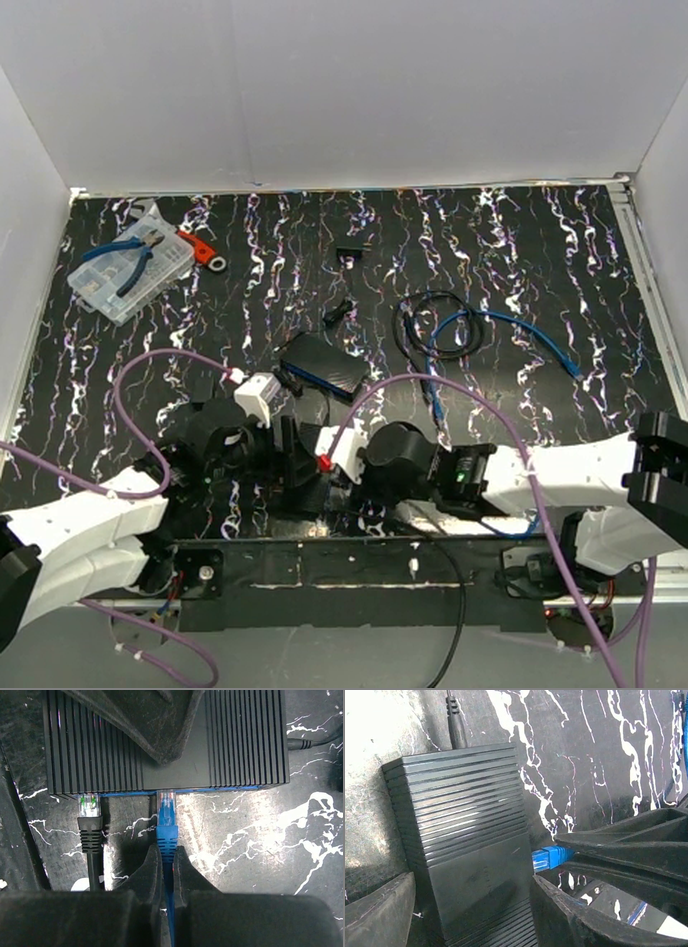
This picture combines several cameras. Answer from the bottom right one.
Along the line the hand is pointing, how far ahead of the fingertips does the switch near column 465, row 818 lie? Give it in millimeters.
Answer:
18 mm
